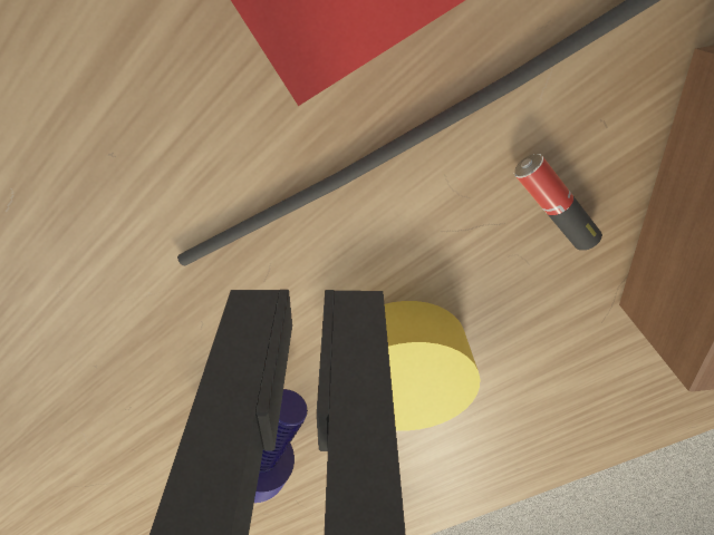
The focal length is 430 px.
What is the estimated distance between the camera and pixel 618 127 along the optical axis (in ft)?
0.488

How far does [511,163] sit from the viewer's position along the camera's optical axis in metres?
0.155

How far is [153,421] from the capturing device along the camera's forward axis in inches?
9.28

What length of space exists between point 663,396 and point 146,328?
27.0cm

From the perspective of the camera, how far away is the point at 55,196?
0.502ft

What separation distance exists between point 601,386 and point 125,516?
32.2cm

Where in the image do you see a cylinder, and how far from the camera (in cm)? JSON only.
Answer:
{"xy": [428, 365], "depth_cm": 17.9}

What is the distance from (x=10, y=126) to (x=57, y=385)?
0.136m

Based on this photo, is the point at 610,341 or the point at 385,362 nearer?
the point at 385,362

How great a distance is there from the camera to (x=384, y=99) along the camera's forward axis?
139 millimetres

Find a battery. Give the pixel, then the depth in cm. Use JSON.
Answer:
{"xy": [558, 202], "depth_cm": 15.3}

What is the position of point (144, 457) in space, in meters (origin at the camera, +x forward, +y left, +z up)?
(0.257, 0.129, -0.115)

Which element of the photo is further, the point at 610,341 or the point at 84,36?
the point at 610,341

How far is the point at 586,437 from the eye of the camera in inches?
10.32

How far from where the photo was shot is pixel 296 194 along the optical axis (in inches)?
6.07

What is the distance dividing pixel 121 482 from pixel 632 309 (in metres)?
0.306

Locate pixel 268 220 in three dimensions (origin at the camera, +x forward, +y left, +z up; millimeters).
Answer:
(157, 33, 17)

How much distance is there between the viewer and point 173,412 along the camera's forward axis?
23.2cm
